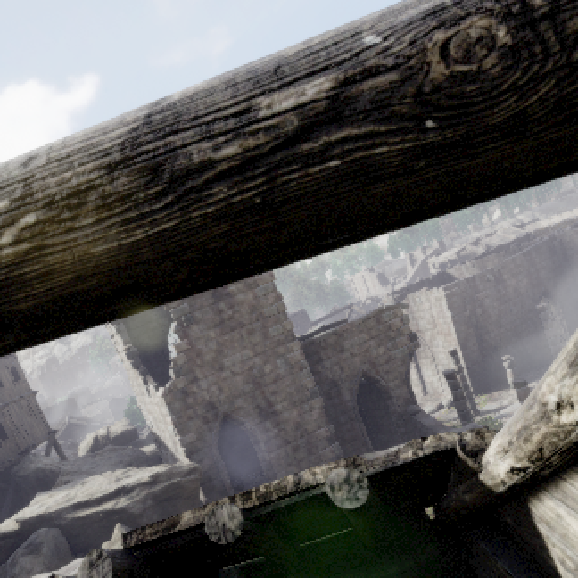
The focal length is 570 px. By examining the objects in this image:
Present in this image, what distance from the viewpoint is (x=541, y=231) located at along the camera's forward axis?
53.8 meters

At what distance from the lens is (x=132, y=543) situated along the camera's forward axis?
382cm

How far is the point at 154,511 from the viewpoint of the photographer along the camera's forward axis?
18263 mm

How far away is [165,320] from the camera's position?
2675cm

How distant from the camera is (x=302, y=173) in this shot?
3.96 feet

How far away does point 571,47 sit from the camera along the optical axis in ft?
3.89

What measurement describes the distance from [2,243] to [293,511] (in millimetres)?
3530

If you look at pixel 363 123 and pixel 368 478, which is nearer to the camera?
pixel 363 123

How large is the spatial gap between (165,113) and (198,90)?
0.29ft

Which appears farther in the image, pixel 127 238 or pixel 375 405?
pixel 375 405

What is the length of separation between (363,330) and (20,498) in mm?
22023

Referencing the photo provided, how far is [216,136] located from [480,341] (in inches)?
1503

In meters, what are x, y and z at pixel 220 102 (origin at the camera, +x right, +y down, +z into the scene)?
(-0.15, -0.38, 1.24)

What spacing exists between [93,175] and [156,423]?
79.0 feet

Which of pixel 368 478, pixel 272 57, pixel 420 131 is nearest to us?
pixel 420 131

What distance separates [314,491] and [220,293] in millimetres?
18630

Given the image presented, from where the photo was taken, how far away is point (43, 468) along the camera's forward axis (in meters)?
25.9

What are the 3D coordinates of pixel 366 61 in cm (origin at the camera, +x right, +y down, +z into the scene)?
(13, -42, 121)

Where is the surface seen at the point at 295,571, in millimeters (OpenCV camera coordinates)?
(71, 2938, 5663)

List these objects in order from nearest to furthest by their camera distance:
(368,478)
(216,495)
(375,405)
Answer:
(368,478) → (216,495) → (375,405)

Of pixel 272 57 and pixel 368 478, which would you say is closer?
pixel 272 57

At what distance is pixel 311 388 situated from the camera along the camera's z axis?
2320 cm

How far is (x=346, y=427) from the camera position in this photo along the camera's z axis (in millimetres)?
24863
